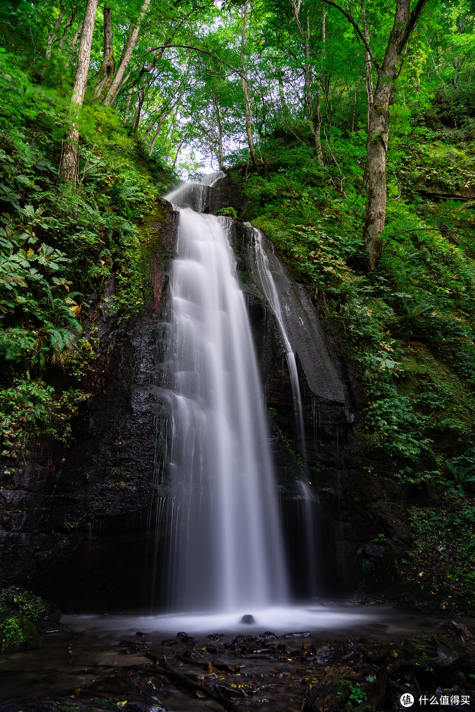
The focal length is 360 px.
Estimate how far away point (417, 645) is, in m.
3.037
